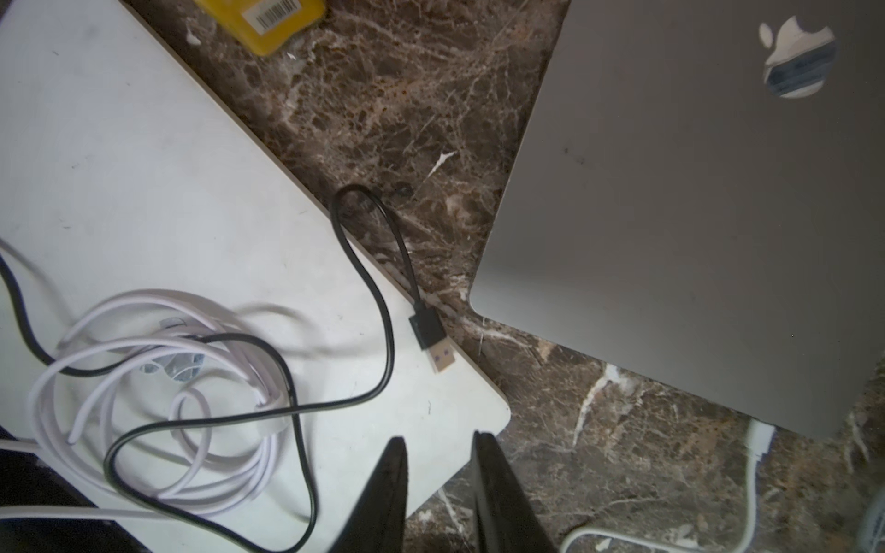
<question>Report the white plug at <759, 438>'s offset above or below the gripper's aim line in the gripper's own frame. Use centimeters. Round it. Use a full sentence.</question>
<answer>The up/down move of the end effector in its own frame that lines it up with the white plug at <759, 438> is 6 cm down.</answer>
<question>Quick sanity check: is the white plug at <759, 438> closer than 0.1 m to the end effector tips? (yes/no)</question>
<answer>no</answer>
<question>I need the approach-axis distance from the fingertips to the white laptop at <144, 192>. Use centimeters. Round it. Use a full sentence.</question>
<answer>The axial distance from the jaws to the white laptop at <144, 192> is 9 cm.</answer>
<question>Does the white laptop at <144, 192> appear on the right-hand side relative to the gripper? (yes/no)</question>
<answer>no</answer>
